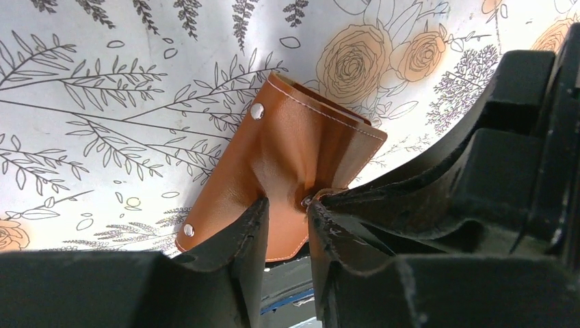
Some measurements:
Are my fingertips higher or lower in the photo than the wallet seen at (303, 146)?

lower

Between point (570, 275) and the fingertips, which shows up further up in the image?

the fingertips

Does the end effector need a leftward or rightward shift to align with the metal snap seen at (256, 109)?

left

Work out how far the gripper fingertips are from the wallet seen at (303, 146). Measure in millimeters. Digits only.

33

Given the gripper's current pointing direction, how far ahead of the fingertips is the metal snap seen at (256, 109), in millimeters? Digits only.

15

